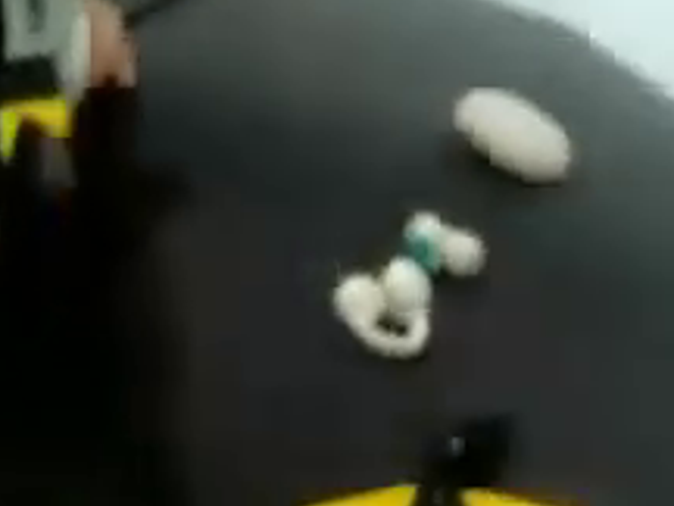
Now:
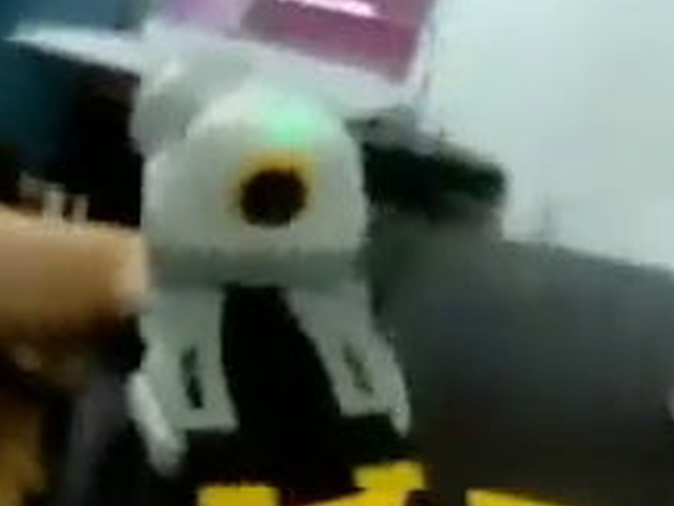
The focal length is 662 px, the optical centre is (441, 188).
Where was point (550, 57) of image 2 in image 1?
out of view
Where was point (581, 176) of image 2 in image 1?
out of view
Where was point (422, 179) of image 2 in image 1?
out of view
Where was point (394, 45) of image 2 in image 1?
out of view
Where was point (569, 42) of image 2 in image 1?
out of view
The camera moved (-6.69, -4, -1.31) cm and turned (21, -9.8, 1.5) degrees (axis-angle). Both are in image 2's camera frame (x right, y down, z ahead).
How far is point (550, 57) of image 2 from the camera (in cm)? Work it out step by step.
In image 1: out of view, so can't triangulate
Depth by eye ≈ 140.6 cm
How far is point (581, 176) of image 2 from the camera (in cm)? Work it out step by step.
In image 1: out of view, so can't triangulate
Depth by eye ≈ 122.9 cm
